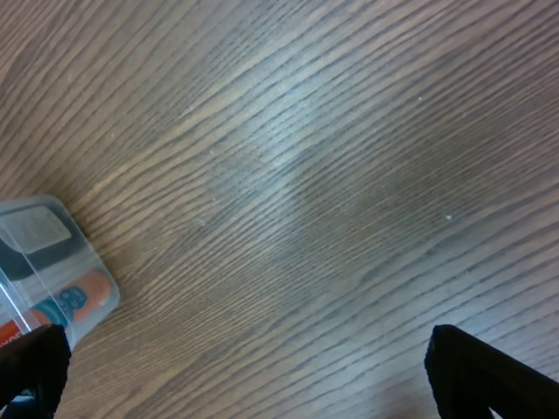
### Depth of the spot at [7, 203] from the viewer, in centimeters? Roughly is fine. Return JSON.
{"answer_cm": 26}

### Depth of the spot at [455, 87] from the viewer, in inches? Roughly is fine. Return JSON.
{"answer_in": 9}

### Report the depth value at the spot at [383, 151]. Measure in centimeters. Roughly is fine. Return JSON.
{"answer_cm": 25}

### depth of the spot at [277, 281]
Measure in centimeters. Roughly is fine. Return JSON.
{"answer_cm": 28}

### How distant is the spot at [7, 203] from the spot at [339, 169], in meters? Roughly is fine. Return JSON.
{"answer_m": 0.24}

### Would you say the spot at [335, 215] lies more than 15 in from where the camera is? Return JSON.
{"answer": false}

